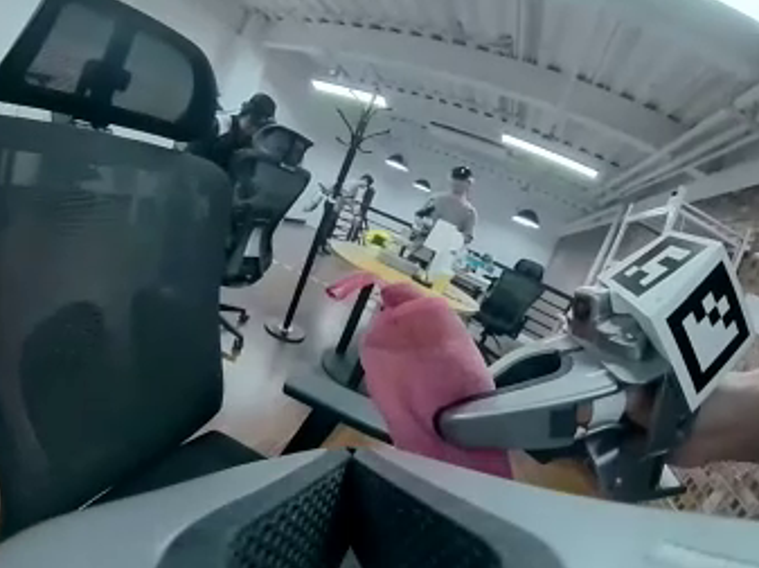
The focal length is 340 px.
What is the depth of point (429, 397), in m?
0.203
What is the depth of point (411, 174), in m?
4.889
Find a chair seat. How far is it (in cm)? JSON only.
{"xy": [212, 451], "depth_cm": 57.1}
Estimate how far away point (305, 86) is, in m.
4.541
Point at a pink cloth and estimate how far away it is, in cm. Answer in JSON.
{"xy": [422, 359], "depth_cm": 20.8}
